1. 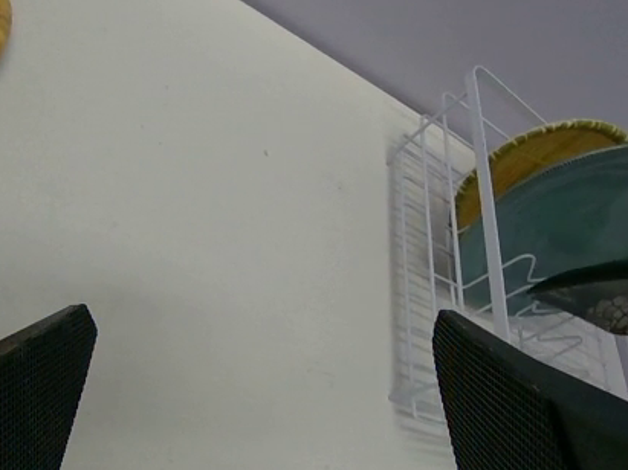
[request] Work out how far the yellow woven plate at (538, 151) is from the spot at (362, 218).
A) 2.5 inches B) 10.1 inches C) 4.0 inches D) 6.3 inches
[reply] D
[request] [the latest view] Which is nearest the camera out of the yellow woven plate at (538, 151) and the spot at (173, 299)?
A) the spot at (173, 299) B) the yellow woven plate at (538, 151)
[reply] A
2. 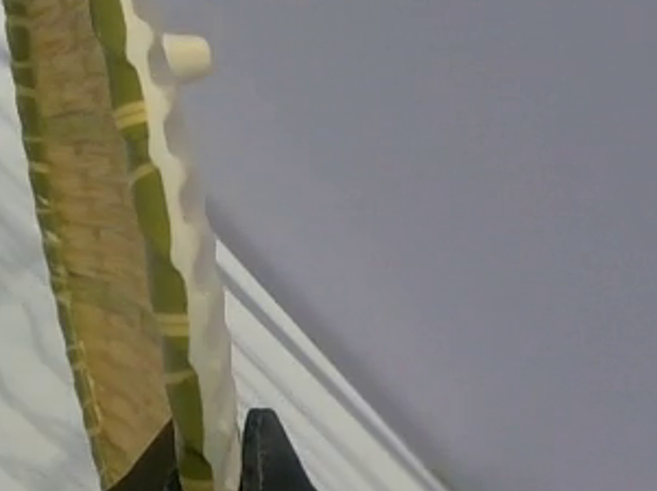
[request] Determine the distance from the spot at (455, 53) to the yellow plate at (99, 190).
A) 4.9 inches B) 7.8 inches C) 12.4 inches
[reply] C
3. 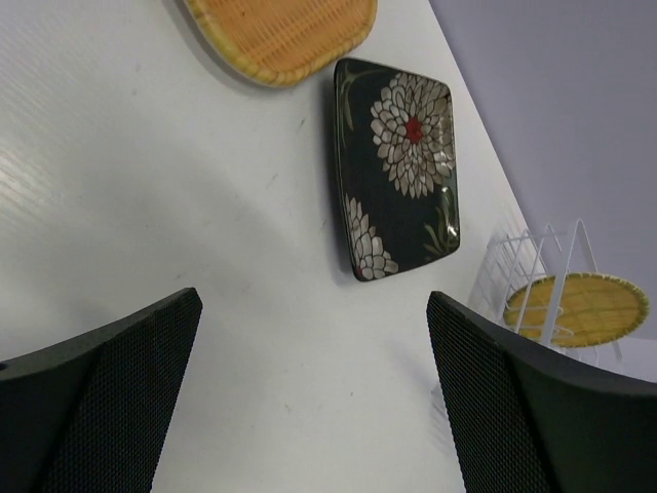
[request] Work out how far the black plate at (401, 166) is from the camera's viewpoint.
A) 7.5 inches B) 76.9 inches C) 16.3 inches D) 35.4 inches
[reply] C
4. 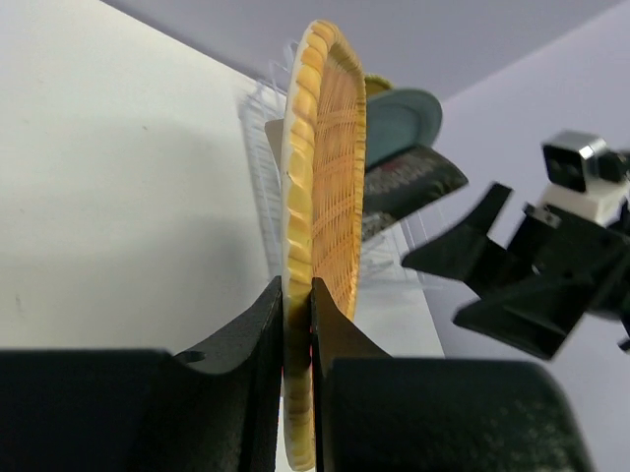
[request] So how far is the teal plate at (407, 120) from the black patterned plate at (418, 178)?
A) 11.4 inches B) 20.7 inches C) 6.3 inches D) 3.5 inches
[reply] D
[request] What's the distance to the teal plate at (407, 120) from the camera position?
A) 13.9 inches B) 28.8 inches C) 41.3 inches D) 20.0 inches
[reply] D
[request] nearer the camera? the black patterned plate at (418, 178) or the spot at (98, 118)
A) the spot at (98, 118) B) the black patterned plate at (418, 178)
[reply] A
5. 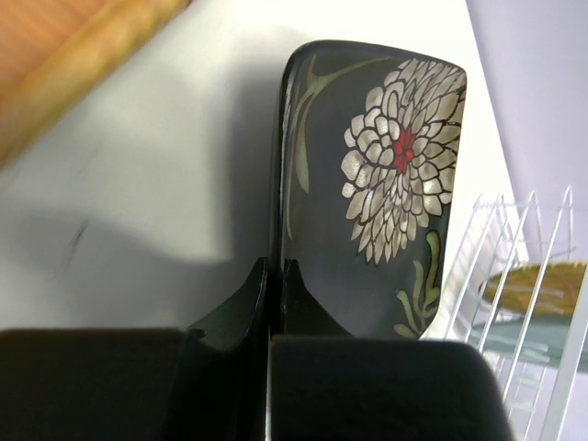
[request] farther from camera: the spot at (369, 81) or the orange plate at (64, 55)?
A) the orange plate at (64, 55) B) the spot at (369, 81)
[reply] B
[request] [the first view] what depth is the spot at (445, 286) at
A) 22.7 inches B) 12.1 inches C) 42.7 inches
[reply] A
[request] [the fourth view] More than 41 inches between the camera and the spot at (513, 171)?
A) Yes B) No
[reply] B
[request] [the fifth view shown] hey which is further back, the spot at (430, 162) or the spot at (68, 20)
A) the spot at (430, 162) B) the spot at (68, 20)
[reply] A
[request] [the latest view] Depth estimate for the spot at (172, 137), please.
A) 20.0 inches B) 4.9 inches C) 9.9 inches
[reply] B
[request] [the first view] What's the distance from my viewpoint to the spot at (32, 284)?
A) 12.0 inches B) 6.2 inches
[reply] A
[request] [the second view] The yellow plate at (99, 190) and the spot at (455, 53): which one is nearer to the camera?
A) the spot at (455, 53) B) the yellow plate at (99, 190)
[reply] B
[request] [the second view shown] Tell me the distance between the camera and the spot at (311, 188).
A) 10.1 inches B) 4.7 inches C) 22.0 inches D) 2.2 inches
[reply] C
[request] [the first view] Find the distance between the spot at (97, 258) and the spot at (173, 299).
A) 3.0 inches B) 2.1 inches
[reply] B
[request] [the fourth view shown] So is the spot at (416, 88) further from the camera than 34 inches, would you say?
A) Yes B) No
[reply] B
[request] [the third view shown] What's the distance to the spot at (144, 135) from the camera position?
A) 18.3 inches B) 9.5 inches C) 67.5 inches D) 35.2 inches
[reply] B
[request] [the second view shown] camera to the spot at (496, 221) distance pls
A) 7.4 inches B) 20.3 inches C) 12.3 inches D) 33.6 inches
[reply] B
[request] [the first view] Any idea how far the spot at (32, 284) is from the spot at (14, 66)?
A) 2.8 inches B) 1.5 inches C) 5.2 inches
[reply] C
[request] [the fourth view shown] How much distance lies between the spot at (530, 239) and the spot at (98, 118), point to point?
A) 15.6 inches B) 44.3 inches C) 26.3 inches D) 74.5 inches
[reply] A
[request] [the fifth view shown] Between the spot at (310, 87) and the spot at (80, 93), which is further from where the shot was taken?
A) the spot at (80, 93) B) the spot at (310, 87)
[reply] B
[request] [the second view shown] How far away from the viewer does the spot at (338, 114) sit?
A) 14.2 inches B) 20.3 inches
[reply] B
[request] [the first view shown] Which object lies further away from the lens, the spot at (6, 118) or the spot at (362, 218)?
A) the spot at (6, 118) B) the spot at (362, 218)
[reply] B
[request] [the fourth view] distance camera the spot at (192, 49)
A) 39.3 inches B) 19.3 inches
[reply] B
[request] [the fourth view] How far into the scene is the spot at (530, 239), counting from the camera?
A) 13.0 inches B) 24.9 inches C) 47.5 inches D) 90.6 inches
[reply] A
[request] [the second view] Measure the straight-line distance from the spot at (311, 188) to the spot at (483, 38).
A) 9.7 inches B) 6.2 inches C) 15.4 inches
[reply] B
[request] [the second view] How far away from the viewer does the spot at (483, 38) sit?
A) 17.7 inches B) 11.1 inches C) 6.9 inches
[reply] A
